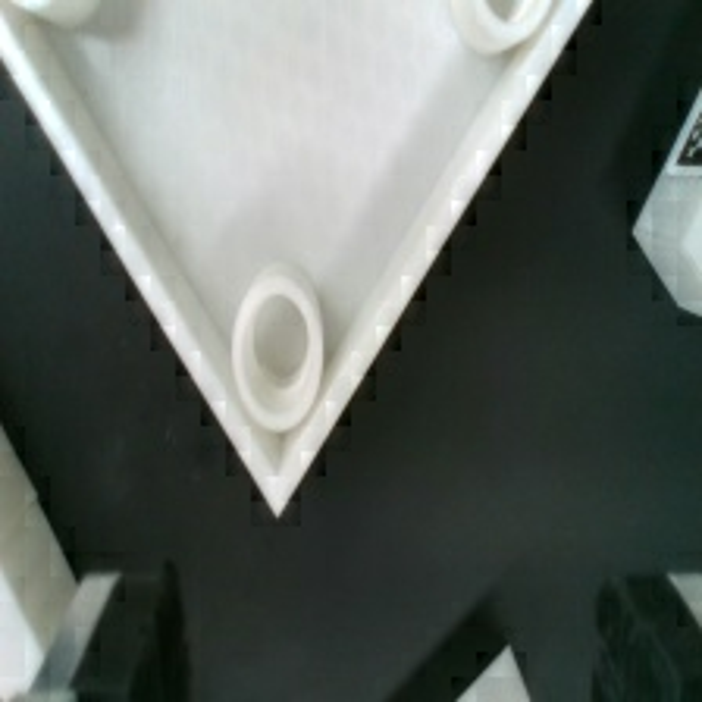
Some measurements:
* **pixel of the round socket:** (277, 340)
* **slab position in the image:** (189, 158)
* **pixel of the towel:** No towel in view
